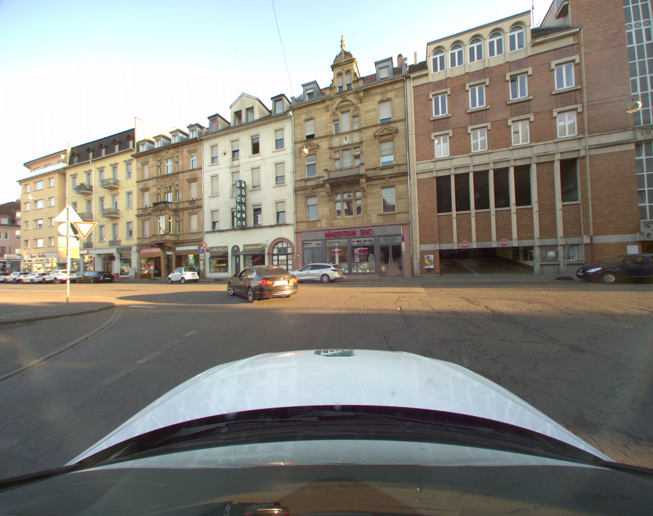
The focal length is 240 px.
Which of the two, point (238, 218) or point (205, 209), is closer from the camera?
point (238, 218)

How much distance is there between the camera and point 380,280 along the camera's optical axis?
725 inches

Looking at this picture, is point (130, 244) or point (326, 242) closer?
point (326, 242)

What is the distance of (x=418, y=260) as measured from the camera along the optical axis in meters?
19.9

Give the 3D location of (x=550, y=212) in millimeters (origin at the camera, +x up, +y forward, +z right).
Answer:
(3081, 17199, 15450)

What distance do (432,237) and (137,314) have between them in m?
18.9

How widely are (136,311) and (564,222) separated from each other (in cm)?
2497

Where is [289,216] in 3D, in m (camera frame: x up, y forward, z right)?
(3.92, 24.04, -4.09)

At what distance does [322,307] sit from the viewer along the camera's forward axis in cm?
792

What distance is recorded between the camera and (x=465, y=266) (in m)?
23.4

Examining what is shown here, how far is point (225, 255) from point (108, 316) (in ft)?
71.8

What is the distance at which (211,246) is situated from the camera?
27.4 m

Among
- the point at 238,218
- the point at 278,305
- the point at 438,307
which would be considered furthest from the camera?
the point at 238,218

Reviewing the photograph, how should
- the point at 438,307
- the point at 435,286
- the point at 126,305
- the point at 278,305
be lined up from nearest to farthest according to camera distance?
the point at 438,307 < the point at 278,305 < the point at 126,305 < the point at 435,286

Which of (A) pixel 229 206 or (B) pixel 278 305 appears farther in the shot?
(A) pixel 229 206

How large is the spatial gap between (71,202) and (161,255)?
70.1 ft

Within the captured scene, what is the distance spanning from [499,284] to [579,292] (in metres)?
3.94

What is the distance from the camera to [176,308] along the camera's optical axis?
9167 millimetres

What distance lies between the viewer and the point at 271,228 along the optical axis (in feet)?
81.0

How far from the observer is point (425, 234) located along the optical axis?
19.8 metres

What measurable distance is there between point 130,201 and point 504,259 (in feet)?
149

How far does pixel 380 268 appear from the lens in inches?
827

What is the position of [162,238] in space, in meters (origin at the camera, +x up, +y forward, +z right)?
(2.08, 28.70, -19.77)
